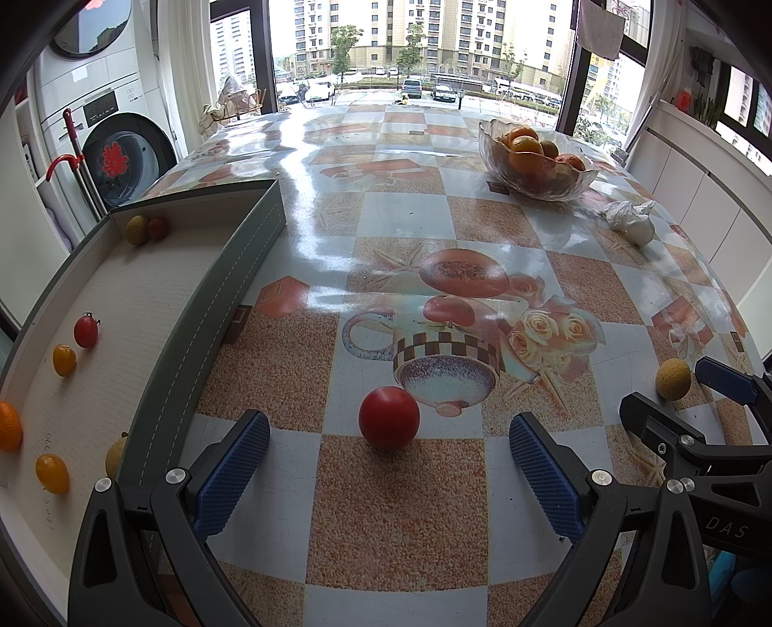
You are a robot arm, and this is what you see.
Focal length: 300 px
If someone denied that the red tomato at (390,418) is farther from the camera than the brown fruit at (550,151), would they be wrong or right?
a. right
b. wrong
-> a
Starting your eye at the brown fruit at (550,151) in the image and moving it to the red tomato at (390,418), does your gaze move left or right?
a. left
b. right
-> a
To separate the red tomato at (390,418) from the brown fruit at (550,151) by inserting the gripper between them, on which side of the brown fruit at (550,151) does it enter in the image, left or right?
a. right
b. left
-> b
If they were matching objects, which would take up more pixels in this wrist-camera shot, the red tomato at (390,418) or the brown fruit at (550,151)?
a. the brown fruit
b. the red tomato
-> b
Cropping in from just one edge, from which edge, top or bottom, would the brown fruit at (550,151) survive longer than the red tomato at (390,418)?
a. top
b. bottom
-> b
